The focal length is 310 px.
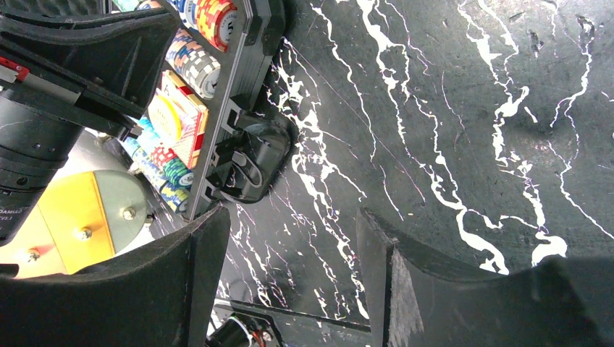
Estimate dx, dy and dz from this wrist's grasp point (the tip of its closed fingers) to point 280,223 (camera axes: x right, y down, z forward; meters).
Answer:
(-0.026, 0.040, 0.243)

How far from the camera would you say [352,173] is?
11.47 inches

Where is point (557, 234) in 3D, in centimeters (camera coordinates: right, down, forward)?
(16.4, 3.8, 20.3)

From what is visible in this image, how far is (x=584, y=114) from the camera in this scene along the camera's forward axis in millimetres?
173

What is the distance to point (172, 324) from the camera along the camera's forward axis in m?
0.087

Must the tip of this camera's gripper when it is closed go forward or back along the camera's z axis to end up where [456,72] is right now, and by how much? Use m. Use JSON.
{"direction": "forward", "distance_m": 0.056}

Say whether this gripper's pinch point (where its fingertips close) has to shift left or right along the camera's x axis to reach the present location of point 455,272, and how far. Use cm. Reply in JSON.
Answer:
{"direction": "right", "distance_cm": 4.1}

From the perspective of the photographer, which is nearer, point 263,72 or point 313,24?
point 313,24

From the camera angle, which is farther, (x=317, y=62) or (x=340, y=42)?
(x=317, y=62)

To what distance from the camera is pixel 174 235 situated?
0.103 metres

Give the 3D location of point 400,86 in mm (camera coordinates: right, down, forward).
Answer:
(69, -67, 233)

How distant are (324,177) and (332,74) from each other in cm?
10.1

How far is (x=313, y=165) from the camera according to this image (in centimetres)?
31.9

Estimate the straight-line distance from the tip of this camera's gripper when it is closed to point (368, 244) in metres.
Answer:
0.044

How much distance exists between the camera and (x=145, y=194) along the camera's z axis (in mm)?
610

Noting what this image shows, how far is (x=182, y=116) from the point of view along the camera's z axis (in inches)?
12.62

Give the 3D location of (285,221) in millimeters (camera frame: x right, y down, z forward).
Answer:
(-27, 55, 384)

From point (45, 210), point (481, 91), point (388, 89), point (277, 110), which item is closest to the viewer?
point (481, 91)

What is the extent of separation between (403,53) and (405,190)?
108 millimetres

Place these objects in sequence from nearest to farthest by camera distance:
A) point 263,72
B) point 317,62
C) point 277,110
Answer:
point 317,62 < point 263,72 < point 277,110

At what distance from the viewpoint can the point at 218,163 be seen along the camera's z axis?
336 millimetres

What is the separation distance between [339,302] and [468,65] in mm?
294

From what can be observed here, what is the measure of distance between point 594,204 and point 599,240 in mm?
24

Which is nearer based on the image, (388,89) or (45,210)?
(388,89)

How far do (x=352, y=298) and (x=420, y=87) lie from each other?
24.8cm

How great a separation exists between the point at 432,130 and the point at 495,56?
0.061m

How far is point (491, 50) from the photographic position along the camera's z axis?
0.618 ft
